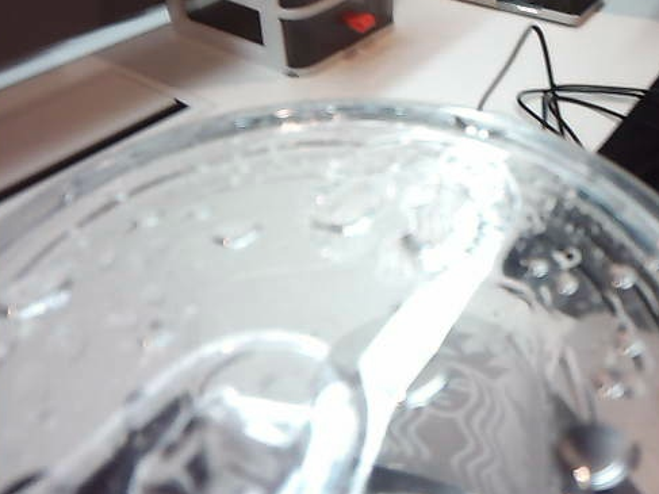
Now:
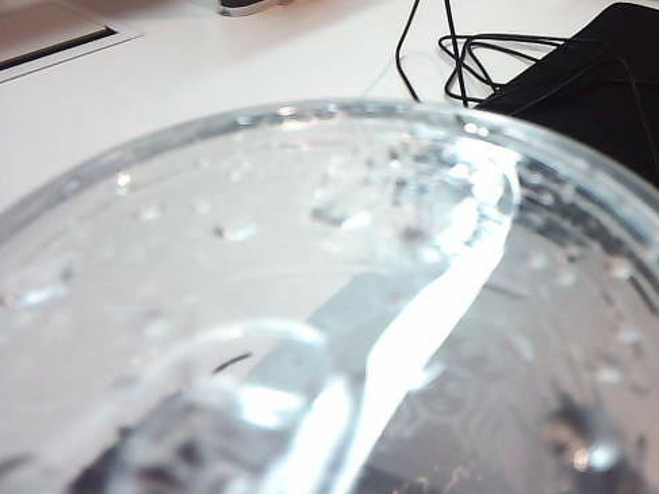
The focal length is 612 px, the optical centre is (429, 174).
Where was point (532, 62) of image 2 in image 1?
[619, 120]
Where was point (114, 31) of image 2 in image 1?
[185, 105]
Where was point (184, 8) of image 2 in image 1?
[249, 71]
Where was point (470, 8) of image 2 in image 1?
[539, 52]
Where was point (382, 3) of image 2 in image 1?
[446, 51]
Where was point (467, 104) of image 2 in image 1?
hidden
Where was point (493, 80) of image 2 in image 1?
[583, 144]
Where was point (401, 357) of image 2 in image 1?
out of view
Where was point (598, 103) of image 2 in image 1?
out of view
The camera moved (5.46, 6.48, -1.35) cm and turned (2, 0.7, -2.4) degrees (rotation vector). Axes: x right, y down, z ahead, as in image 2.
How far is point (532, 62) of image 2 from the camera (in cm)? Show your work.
Same point in image 1: (619, 120)
Lens distortion: small
Without the rotation = (619, 120) rotated by (-2, -0.7, 2.4) degrees = (612, 149)
Shift in y = 149 - 62 = 87 px
Pixels from centre = 149 - 174 = -25 px
Depth = (focal length × move down - pixels from centre × move ahead) / shift = (612 × 6.48 - (-25) × (-1.35)) / 87 = (3965.76 - 33.75) / 87 = 3932.01 / 87 = 45.2 cm
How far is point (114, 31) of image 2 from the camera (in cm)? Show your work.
Same point in image 1: (185, 105)
Lens distortion: small
Without the rotation = (185, 105) rotated by (-2, -0.7, 2.4) degrees = (180, 116)
Shift in y = 116 - 31 = 85 px
Pixels from centre = 116 - 174 = -58 px
Depth = (focal length × move down - pixels from centre × move ahead) / shift = (612 × 6.48 - (-58) × (-1.35)) / 85 = (3965.76 - 78.3) / 85 = 3887.46 / 85 = 45.7 cm
